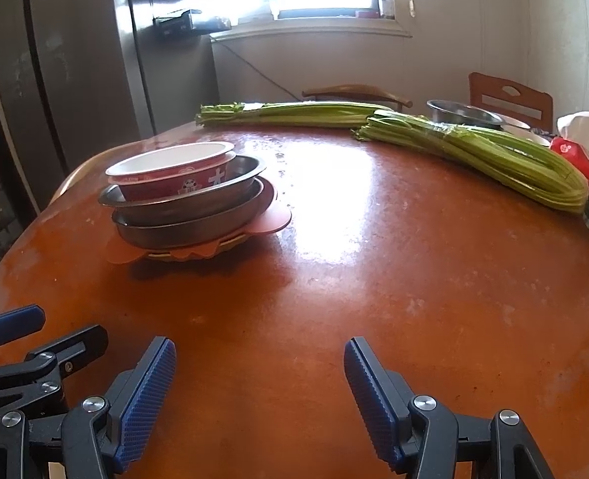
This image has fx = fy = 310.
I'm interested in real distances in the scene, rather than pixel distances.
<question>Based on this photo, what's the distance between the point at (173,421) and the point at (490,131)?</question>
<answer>52.4 cm</answer>
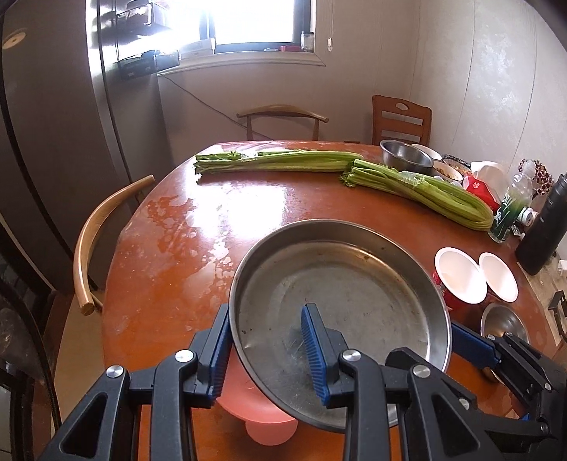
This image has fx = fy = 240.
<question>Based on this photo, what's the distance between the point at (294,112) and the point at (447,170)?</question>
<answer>87.8 cm</answer>
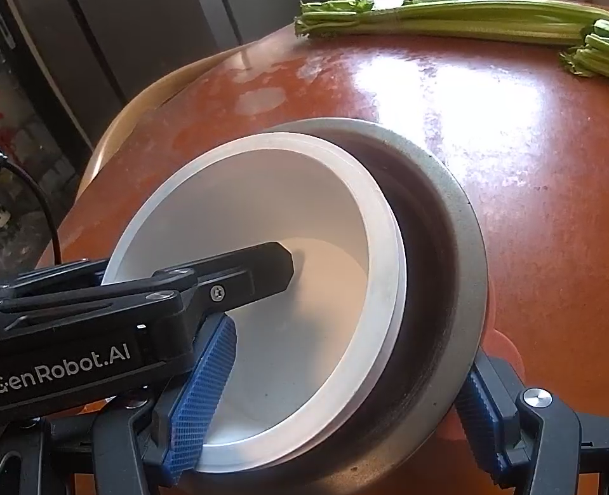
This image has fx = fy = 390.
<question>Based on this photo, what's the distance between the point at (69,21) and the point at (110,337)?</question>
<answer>127.3 cm</answer>
